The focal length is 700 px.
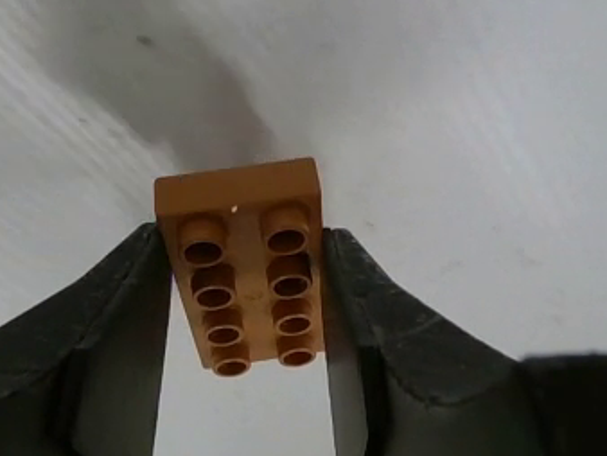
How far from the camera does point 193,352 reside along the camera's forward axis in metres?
0.216

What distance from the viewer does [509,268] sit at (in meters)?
0.217

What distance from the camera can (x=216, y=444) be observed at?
0.836 feet

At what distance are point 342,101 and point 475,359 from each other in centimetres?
9.3

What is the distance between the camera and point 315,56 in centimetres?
15.1

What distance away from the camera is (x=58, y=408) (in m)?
0.074

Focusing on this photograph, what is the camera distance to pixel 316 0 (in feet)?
0.464

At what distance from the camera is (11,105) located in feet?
0.471

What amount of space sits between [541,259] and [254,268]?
11.0 cm

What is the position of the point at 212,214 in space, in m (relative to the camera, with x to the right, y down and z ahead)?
(-0.017, -0.003, 0.130)

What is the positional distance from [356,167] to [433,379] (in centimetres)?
10.9

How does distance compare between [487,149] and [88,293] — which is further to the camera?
[487,149]

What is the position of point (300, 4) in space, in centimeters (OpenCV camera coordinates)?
(-0.1, -4.6, 14.1)

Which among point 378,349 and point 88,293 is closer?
point 378,349

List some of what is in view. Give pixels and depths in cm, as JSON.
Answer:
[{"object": "orange-brown lego", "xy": [241, 263], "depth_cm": 14.2}]

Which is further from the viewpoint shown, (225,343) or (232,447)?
(232,447)

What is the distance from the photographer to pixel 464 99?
0.550 ft

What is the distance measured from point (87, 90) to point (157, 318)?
51 millimetres
